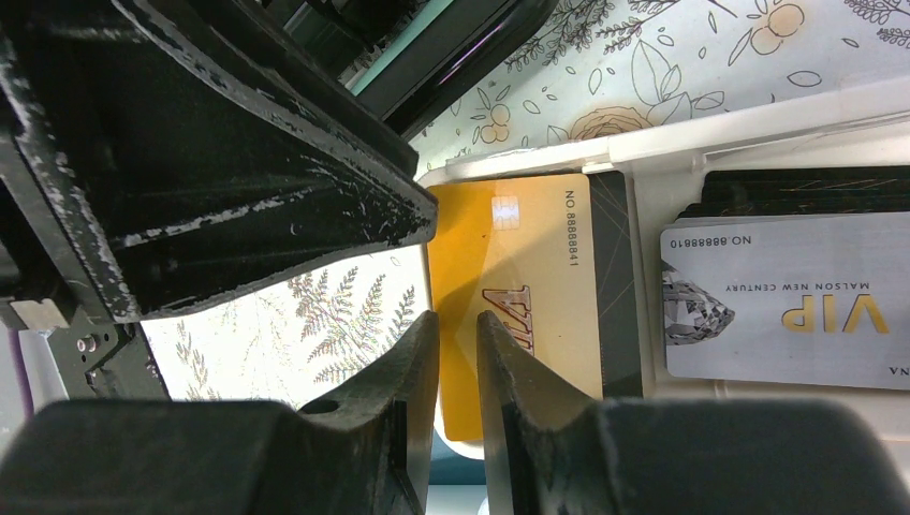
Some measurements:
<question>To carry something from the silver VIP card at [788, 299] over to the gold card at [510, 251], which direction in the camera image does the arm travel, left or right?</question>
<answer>left</answer>
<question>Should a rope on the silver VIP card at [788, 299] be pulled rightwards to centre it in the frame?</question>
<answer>no</answer>
